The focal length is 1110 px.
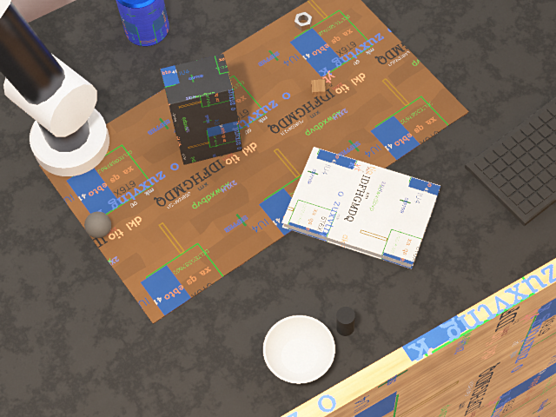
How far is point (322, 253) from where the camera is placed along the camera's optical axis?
163.9cm

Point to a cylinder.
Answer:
(345, 321)

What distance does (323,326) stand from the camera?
1.552 metres

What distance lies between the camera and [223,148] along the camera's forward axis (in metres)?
1.701

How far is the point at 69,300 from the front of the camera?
1.623m

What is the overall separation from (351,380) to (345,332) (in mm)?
544

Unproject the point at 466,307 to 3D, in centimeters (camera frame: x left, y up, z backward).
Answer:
(-27.2, -14.2, -159.0)

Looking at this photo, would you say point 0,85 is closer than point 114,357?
No

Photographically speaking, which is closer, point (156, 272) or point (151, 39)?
point (156, 272)

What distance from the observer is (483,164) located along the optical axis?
1.676 metres

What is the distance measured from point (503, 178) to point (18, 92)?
725 mm

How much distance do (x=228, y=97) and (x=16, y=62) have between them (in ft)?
1.001

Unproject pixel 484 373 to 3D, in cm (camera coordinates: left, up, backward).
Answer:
(-22.7, -18.2, -121.4)

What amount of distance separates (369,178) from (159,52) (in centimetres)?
42.1

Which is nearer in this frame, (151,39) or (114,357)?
(114,357)

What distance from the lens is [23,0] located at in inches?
75.55

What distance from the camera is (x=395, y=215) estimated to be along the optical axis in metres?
1.642

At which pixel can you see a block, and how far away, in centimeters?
[318,88], 175.2 centimeters

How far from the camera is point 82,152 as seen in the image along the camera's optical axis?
169.3 centimetres
